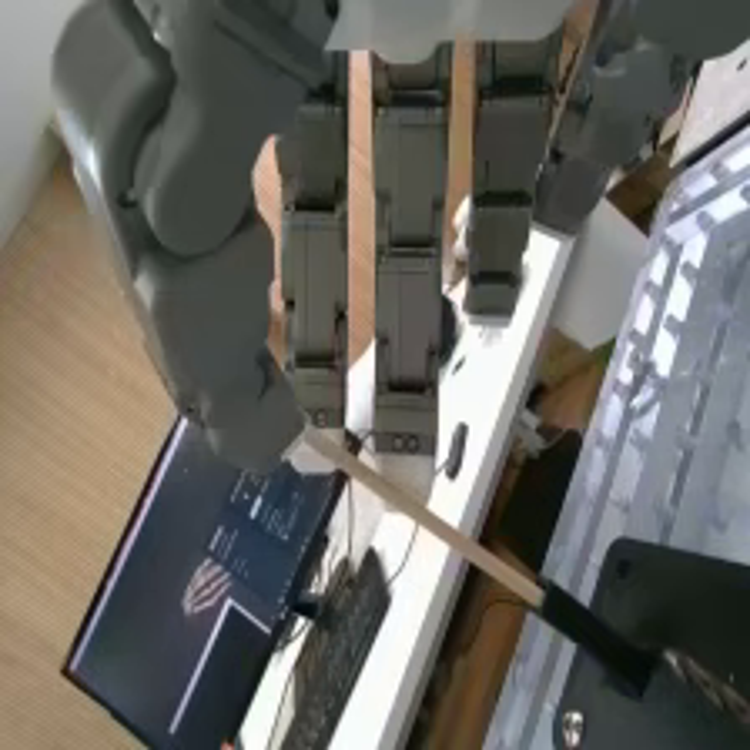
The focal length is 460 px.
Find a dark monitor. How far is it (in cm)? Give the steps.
Position in the image: (212, 564)
Edge pixels: (119, 551), (284, 627)
Span in pixels = √((284 - 119)² + (627 - 551)²) = 182 px
Real span ≈ 32.4 cm
Distance from the camera = focal length · real span / span in pixels = 460 · 32.4 / 182 = 81.9 cm
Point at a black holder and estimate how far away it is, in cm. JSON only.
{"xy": [657, 601], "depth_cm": 16.2}
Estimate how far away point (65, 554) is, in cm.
233.3
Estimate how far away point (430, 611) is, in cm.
52.0
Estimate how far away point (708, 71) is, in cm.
30.4
